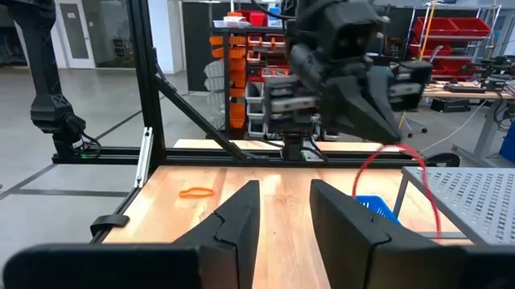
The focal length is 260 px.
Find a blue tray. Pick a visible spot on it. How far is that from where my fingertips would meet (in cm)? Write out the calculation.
Where the fingertips would meet: pixel (283, 189), depth ≈ 10.9 cm
Blue tray: pixel (372, 201), depth ≈ 47.8 cm
Forward = object depth − fingertip depth = 47.8 − 10.9 = 36.9 cm
Right of the fingertips ≈ 20.1 cm
Down from the fingertips ≈ 8.6 cm
Total distance = √(forward² + right² + down²) = √(36.9² + 20.1² + 8.6²) = 42.9 cm
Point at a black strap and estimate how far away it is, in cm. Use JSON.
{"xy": [108, 221], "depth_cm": 47.5}
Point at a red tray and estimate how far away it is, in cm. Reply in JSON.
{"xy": [472, 27], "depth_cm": 386.0}
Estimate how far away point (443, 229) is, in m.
0.483
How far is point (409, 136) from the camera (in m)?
3.147
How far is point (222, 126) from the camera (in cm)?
283.0
